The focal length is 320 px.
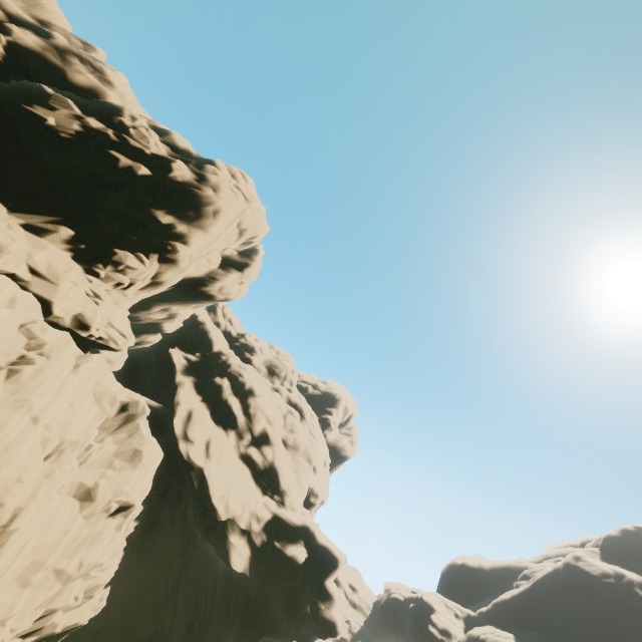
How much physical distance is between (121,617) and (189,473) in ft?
28.6

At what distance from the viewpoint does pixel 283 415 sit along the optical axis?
41.3 meters

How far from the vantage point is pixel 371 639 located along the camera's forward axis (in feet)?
193

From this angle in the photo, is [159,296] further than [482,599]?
No

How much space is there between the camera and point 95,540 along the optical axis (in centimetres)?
1750

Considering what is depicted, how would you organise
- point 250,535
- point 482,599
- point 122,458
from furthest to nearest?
1. point 482,599
2. point 250,535
3. point 122,458

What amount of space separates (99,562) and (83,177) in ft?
69.8

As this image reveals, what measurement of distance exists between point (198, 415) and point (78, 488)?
1379 centimetres

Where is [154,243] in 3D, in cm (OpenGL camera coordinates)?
(-1042, 488, -2014)

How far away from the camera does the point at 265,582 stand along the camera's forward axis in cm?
2527

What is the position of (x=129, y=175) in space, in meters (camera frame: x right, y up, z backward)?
(-11.03, 8.43, -18.53)

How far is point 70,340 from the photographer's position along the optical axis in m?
14.1

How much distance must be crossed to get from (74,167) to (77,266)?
5.47 meters

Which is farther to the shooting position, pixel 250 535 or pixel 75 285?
pixel 250 535

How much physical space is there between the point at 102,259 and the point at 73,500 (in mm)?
12769

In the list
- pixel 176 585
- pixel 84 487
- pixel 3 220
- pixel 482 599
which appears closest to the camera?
pixel 3 220

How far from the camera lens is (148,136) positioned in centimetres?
2012

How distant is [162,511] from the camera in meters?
23.6

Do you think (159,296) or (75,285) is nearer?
(75,285)

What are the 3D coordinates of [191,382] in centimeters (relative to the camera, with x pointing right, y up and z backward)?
(-1432, -680, -3538)

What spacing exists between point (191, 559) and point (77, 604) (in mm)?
8382

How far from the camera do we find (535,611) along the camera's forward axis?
52.9m

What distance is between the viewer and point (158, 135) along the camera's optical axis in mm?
21984
